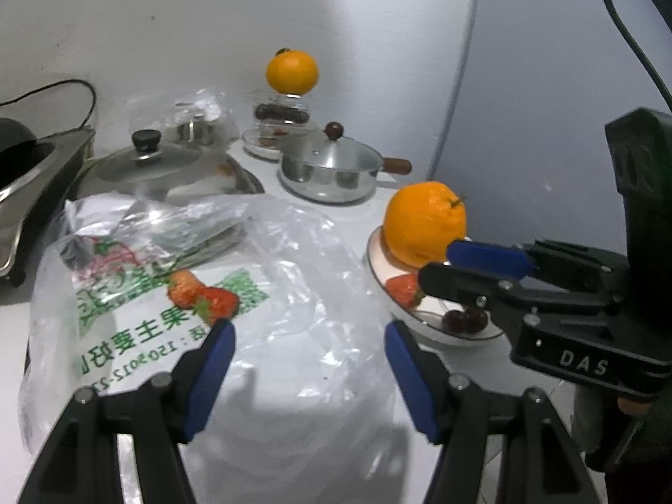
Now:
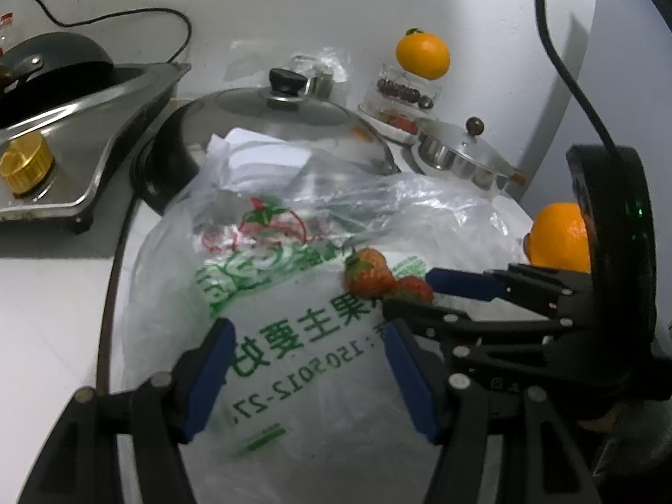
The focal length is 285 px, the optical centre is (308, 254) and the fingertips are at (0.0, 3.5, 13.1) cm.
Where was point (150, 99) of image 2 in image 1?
[54, 175]
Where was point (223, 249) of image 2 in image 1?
[89, 278]
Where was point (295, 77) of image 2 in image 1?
[151, 136]
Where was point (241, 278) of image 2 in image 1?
[98, 299]
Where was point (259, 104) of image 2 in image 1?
[128, 166]
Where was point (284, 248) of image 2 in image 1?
[127, 273]
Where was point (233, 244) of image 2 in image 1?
[94, 273]
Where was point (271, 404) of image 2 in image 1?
[111, 384]
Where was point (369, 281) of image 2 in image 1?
[177, 295]
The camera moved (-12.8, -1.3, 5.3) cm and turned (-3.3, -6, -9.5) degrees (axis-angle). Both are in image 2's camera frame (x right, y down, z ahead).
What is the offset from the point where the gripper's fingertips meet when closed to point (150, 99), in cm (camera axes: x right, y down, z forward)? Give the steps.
In image 1: (54, 175)
Lens distortion: too large to triangulate
Estimated depth ≈ 20.9 cm
Right of the camera ≈ -14.9 cm
Down from the camera ≈ -14.5 cm
From the fingertips = (right, down, depth) - fingertips = (-14.9, -14.5, 20.9) - (0.0, 3.5, 13.1) = (-14.9, -18.0, 7.8) cm
Between the fingers? no
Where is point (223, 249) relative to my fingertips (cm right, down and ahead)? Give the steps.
In image 1: (89, 278)
Lens distortion: too large to triangulate
Estimated depth ≈ 17.0 cm
Right of the camera = (x - centre x) × depth / focal length = (223 - 308) × 17.0 / 285 = -5.1 cm
Down from the camera = (y - centre y) × depth / focal length = (249 - 254) × 17.0 / 285 = -0.3 cm
From the fingertips = (right, down, depth) - fingertips = (-5.1, -0.3, 17.0) - (0.0, 3.5, 13.1) = (-5.1, -3.8, 3.9) cm
Between the fingers? no
